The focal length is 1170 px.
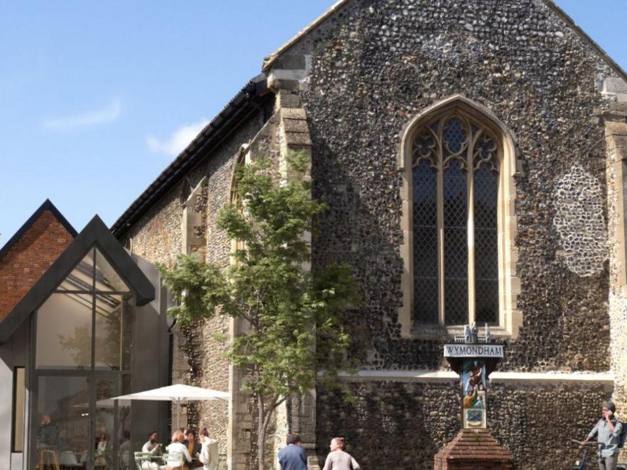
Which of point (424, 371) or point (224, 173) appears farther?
point (224, 173)

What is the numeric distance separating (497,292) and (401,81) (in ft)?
14.4

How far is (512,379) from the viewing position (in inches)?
859

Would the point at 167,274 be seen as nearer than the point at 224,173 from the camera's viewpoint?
Yes

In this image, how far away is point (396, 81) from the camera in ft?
72.7

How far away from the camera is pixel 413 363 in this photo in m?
21.5

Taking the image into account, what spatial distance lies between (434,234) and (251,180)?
14.1 feet

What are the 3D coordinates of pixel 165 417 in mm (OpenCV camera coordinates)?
(-3304, 4075, 26123)

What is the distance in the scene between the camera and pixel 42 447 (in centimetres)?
2324

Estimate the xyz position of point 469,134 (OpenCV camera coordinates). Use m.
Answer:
(3.00, -1.94, 22.75)

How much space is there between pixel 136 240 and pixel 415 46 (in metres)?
17.5

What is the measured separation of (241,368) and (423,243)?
4417 millimetres

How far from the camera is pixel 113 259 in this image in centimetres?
2382

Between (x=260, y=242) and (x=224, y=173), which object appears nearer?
(x=260, y=242)

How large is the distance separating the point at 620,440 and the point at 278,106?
826 cm

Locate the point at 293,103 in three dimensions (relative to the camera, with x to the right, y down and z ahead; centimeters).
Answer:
(-36, -241, 2146)

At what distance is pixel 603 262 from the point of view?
22754 millimetres

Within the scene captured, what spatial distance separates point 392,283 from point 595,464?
5.19 meters

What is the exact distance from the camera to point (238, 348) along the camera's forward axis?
20.1 metres

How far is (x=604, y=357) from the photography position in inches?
882

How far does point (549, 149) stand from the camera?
22.8 meters
